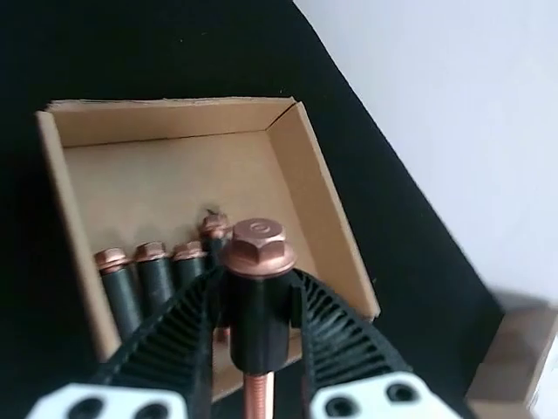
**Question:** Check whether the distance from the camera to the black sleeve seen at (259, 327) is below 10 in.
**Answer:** Yes.

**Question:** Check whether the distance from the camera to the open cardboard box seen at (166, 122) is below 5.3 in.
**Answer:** No.

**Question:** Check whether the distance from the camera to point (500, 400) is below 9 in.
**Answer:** No.

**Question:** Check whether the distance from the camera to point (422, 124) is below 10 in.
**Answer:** No.

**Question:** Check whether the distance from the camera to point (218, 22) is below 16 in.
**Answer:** Yes.

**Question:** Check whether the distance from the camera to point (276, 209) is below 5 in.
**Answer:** No.

